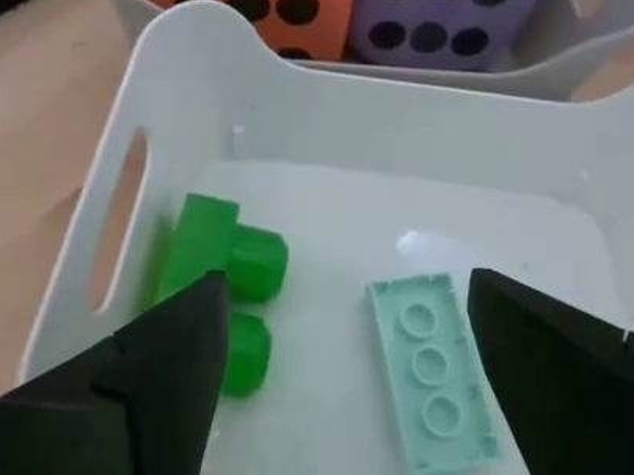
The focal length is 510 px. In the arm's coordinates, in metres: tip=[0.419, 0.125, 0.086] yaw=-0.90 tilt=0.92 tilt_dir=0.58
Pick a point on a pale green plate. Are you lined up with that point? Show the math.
Pale green plate: at (427, 366)
Going straight down, the gripper lands at: (302, 377)
Gap right in the picture ≈ 0.045 m
Gap up in the picture ≈ 0.004 m
Picture right, in the arm's axes = (cos(yaw), sin(yaw)) = (cos(-0.90), sin(-0.90)) = (0.622, -0.783)
Picture up, in the arm's axes = (-sin(yaw), cos(yaw)) = (0.783, 0.622)
Move = gap right × picture right + gap up × picture up = 0.045 × (0.622, -0.783) + 0.004 × (0.783, 0.622) = (0.031, -0.033) m
Goal = tip + move = (0.419, 0.125) + (0.031, -0.033) = (0.450, 0.092) m
Distance to move = √(0.031² + (-0.033)²) = 0.045 m
Lined up (within 0.02 m)? 0.045 ≥ 0.02, so no
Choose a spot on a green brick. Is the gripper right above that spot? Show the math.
Green brick: at (255, 265)
Going straight down, the gripper lands at: (302, 377)
Gap right in the picture ≈ -0.018 m
Gap up in the picture ≈ 0.030 m
Picture right, in the arm's axes = (cos(yaw), sin(yaw)) = (cos(-0.90), sin(-0.90)) = (0.622, -0.783)
Picture up, in the arm's axes = (-sin(yaw), cos(yaw)) = (0.783, 0.622)
Move = gap right × picture right + gap up × picture up = -0.018 × (0.622, -0.783) + 0.030 × (0.783, 0.622) = (0.012, 0.033) m
Goal = tip + move = (0.419, 0.125) + (0.012, 0.033) = (0.431, 0.158) m
Distance to move = √(0.012² + 0.033²) = 0.035 m
Lined up (within 0.02 m)? 0.035 ≥ 0.02, so no
